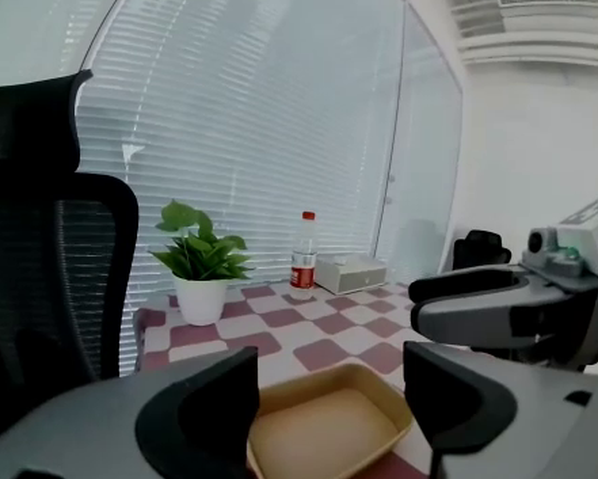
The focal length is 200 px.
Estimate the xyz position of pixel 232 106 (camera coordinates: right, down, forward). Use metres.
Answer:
(-0.179, -0.340, 0.478)

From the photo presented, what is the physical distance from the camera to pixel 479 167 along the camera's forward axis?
4.519 ft

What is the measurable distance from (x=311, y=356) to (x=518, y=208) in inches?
80.14

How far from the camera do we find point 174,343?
29.0cm

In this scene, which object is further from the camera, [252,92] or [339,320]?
[252,92]

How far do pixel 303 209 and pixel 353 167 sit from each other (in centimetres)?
27.7

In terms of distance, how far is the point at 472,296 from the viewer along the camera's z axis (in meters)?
0.083

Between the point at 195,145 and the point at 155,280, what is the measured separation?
0.334 metres

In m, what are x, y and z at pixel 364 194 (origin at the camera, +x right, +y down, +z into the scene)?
(0.266, -0.190, 0.811)

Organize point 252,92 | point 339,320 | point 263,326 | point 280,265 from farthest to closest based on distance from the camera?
point 280,265 → point 252,92 → point 339,320 → point 263,326

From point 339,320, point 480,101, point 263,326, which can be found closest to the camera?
point 263,326

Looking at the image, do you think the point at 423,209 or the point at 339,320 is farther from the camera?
the point at 423,209

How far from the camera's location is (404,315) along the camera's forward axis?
455 mm

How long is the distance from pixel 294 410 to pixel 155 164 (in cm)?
53.2

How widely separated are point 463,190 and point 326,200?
5.375 ft

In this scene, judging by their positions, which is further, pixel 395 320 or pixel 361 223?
pixel 361 223

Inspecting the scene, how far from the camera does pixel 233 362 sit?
0.220 feet

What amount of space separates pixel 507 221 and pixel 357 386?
6.485 feet

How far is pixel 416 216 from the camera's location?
108.6 centimetres

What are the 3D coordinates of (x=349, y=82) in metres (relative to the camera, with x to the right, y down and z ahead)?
(0.166, -0.595, 0.649)

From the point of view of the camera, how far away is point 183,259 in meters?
0.330

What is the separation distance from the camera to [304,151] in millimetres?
623

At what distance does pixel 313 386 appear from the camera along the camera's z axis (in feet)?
0.685
